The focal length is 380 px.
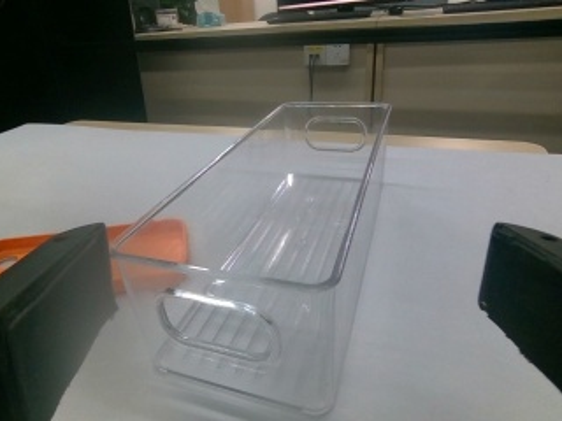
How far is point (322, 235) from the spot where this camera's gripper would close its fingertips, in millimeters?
183

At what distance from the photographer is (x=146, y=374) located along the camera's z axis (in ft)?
0.622

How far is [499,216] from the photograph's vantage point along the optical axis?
12.06 inches

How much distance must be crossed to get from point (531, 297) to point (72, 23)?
1.683 metres

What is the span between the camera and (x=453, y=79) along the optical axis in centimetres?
140.6

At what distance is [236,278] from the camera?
0.139m

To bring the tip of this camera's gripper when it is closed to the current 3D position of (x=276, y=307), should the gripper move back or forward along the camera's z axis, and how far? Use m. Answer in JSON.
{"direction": "forward", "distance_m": 0.027}

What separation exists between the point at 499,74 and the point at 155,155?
4.363 feet

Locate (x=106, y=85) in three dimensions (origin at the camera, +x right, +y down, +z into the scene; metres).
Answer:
(-0.667, -0.480, 1.415)

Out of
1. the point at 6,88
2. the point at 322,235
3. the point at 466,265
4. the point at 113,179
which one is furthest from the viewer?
the point at 6,88

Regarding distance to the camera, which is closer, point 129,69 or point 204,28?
point 129,69

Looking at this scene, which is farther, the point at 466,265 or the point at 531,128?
the point at 531,128

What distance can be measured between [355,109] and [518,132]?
1.367 metres

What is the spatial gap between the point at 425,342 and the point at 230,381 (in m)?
0.102

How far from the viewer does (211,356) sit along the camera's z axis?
190 millimetres

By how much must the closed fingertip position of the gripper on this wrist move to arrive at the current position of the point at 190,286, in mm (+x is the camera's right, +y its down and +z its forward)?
(-38, 24, 36)

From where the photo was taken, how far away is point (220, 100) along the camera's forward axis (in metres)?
1.689

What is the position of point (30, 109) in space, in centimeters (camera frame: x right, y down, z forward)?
(-97.9, -39.6, 142.9)

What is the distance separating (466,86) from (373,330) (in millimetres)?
1439

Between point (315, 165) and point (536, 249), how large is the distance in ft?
1.035

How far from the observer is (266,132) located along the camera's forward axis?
0.317m

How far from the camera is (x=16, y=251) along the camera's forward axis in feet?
0.922

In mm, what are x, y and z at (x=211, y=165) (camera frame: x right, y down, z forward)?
(-43, -27, 232)

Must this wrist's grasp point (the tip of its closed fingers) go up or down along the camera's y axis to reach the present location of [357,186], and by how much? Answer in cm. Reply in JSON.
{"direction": "up", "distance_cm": 2.8}

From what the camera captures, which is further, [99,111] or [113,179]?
[99,111]

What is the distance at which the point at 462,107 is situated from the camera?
1443 millimetres

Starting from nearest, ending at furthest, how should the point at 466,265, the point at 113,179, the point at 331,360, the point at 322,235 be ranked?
1. the point at 331,360
2. the point at 466,265
3. the point at 322,235
4. the point at 113,179
